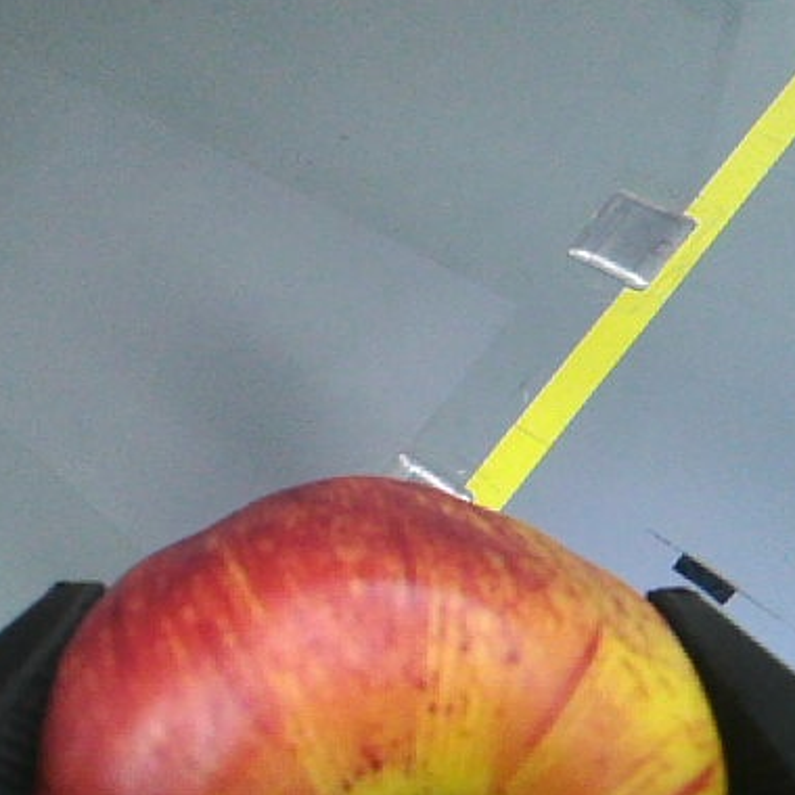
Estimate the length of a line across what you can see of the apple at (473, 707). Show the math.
Actual size ≈ 6.2 cm
Edges: (49, 707), (706, 707)
Size in the image = 706 - 49 = 657 px
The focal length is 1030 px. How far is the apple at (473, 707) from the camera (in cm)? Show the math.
Depth = focal length * actual size / size in the image = 1030 * 6.2 / 657 = 9.7 cm
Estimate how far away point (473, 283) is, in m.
1.37
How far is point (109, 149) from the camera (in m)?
1.77
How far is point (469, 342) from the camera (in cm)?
132.8
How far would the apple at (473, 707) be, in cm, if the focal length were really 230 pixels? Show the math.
Depth = focal length * actual size / size in the image = 230 * 6.2 / 657 = 2.2 cm
